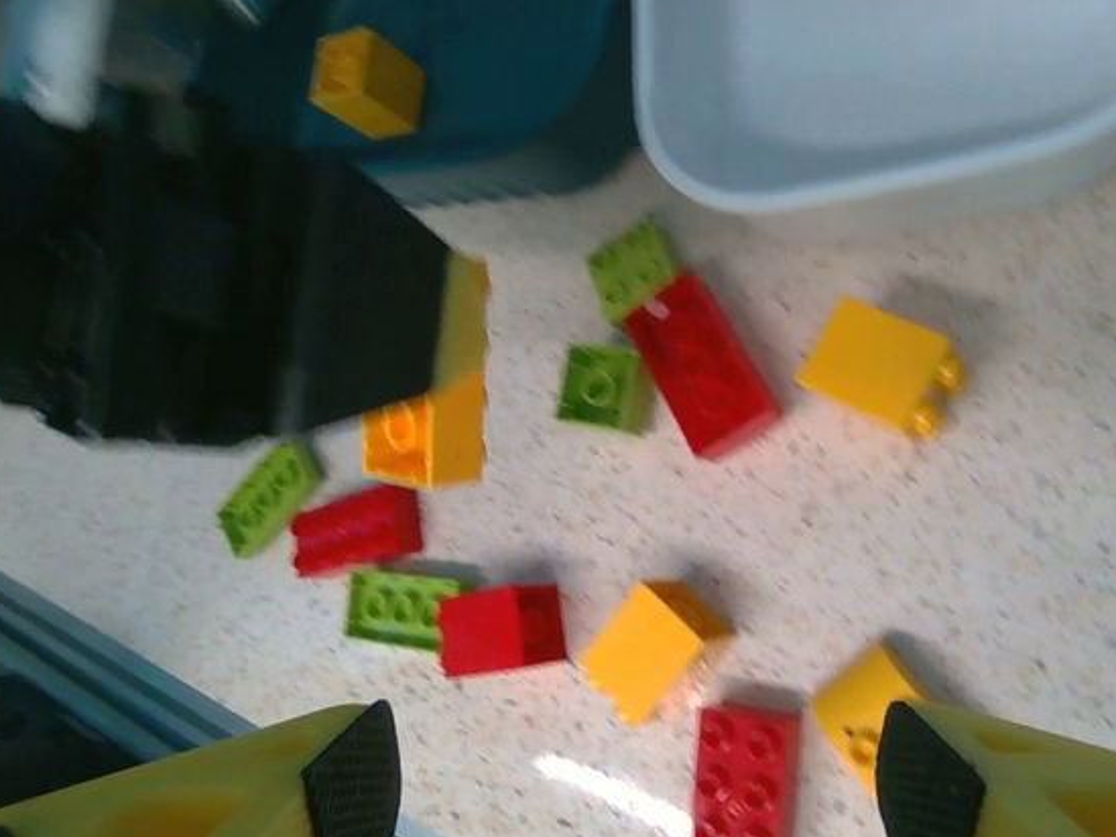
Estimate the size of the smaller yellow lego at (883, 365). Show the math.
True size ≈ 4.1 cm
Opposite edges: (822, 337), (942, 392)
Size in pixels = √((942 − 822)² + (392 − 337)²) = 132 px
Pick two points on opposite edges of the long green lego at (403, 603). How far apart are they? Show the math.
True size ≈ 3.1 cm
Opposite edges: (396, 645), (408, 575)
Size in pixels = √((408 − 396)² + (645 − 575)²) = 71 px
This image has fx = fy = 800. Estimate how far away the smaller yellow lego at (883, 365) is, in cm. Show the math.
Depth = focal length × true size / size in pixels = 800 × 4.1 / 132 = 24.8 cm
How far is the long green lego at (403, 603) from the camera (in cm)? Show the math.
Depth = focal length × true size / size in pixels = 800 × 3.1 / 71 = 34.9 cm
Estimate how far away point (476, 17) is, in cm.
39.0
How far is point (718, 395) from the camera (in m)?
0.283
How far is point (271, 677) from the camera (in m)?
0.400
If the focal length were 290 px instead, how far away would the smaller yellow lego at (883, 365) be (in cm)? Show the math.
Depth = focal length × true size / size in pixels = 290 × 4.1 / 132 = 9.0 cm
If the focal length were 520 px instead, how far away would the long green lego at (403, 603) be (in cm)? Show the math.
Depth = focal length × true size / size in pixels = 520 × 3.1 / 71 = 22.7 cm
